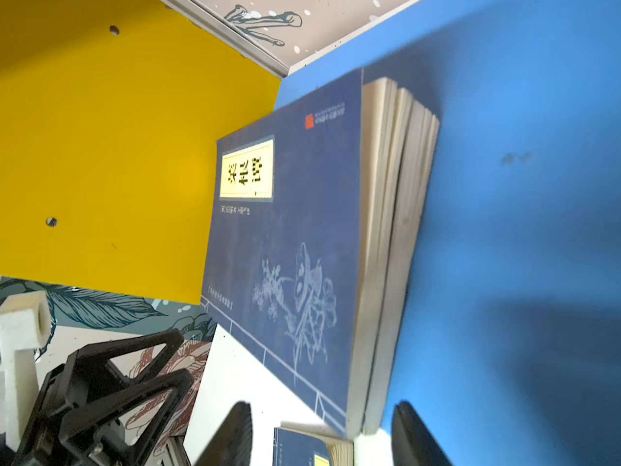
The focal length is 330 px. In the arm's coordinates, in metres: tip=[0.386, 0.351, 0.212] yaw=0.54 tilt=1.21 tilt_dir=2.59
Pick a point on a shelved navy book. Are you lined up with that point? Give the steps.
Shelved navy book: at (321, 175)
Where the gripper would land if it went straight down: (423, 418)
Offset right in the picture ≈ -0.006 m
Offset up in the picture ≈ 0.087 m
Picture right, in the arm's axes = (cos(yaw), sin(yaw)) = (cos(0.54), sin(0.54)) = (0.858, 0.514)
Picture up, in the arm's axes = (-sin(yaw), cos(yaw)) = (-0.514, 0.858)
Move = offset right × picture right + offset up × picture up = -0.006 × (0.858, 0.514) + 0.087 × (-0.514, 0.858) = (-0.050, 0.072) m
Goal = tip + move = (0.386, 0.351) + (-0.050, 0.072) = (0.336, 0.423) m
Length of the move = √((-0.050)² + 0.072²) = 0.088 m
Lined up (within 0.02 m)? 0.088 ≥ 0.02, so no
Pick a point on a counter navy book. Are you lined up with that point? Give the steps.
Counter navy book: at (281, 259)
Where the gripper would land if it went straight down: (423, 418)
Offset right in the picture ≈ -0.049 m
Offset up in the picture ≈ 0.068 m
Picture right, in the arm's axes = (cos(yaw), sin(yaw)) = (cos(0.54), sin(0.54)) = (0.858, 0.514)
Picture up, in the arm's axes = (-sin(yaw), cos(yaw)) = (-0.514, 0.858)
Move = offset right × picture right + offset up × picture up = -0.049 × (0.858, 0.514) + 0.068 × (-0.514, 0.858) = (-0.077, 0.033) m
Goal = tip + move = (0.386, 0.351) + (-0.077, 0.033) = (0.309, 0.384) m
Length of the move = √((-0.077)² + 0.033²) = 0.084 m
Lined up (within 0.02 m)? 0.084 ≥ 0.02, so no
